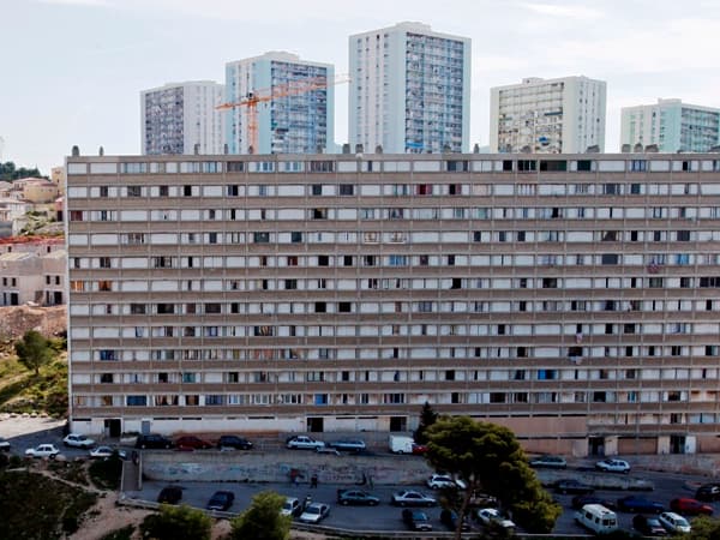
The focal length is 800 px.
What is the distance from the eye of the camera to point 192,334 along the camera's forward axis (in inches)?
2475

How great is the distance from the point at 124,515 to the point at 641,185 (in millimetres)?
44991

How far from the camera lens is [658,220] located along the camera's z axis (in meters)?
63.2

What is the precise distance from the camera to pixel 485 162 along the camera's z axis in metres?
62.3

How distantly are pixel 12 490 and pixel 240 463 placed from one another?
15667 mm

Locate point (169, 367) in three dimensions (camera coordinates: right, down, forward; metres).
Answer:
(-14.83, 7.63, 62.93)

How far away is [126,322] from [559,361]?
34.3m

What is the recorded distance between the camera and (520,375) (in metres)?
64.1

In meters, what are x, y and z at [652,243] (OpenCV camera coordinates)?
(23.19, -2.14, 63.38)

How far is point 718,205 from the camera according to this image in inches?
2488

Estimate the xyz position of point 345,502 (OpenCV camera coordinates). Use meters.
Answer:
(-1.03, 15.93, 55.15)

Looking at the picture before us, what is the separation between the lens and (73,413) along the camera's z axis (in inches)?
2478

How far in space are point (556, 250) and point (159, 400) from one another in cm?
3336

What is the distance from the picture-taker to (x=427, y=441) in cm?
5299

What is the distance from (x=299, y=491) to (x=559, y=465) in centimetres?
1986

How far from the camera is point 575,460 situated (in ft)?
209

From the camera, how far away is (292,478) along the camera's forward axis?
5841 cm

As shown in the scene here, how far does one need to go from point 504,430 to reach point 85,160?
37.3 metres
